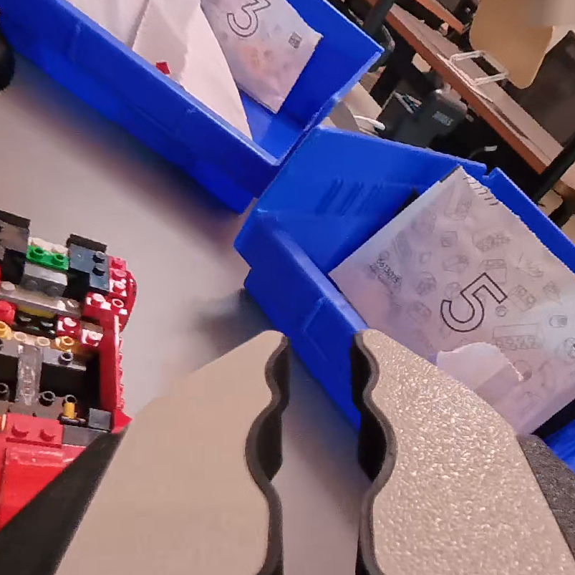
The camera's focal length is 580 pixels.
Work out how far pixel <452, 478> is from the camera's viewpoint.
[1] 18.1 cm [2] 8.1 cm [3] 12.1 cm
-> [2]
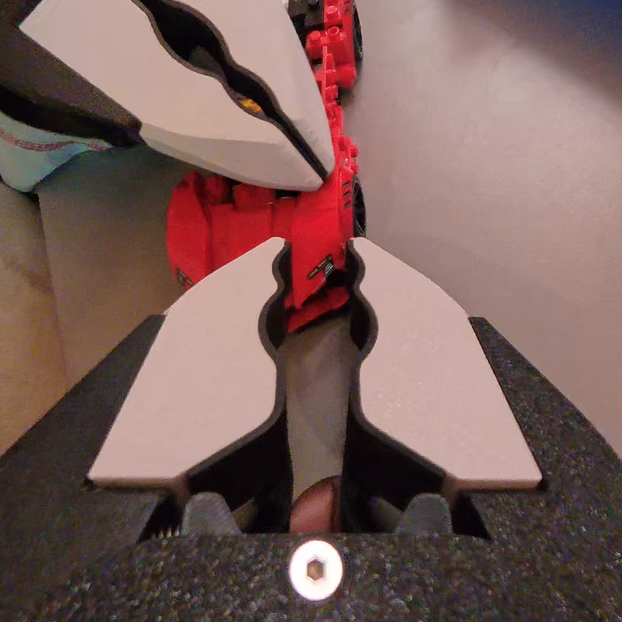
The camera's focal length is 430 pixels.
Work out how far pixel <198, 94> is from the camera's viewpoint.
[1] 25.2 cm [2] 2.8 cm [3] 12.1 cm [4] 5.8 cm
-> [3]
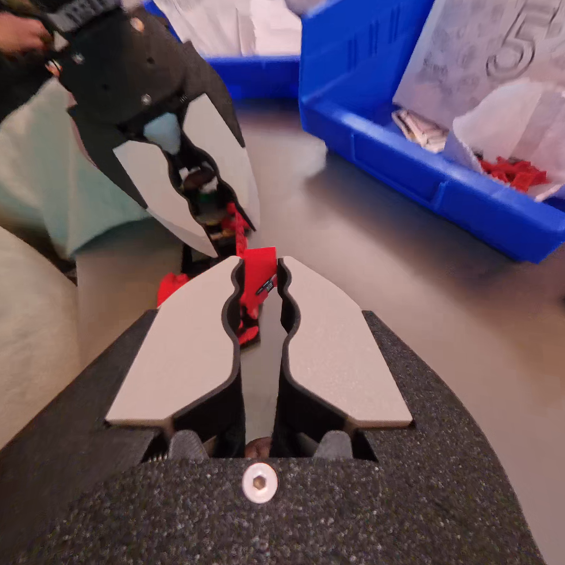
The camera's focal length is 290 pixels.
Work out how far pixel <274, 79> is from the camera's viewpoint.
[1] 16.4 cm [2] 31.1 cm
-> [2]
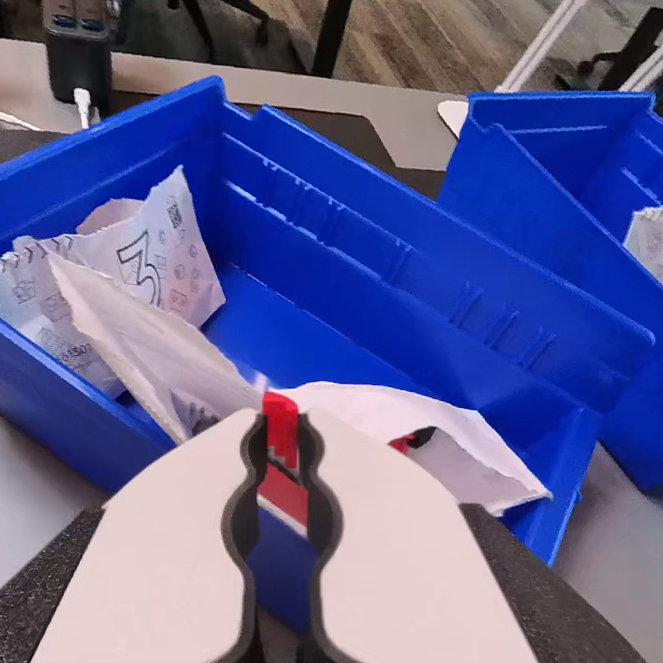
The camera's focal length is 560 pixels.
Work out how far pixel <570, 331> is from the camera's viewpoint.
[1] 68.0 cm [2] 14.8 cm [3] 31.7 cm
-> [3]
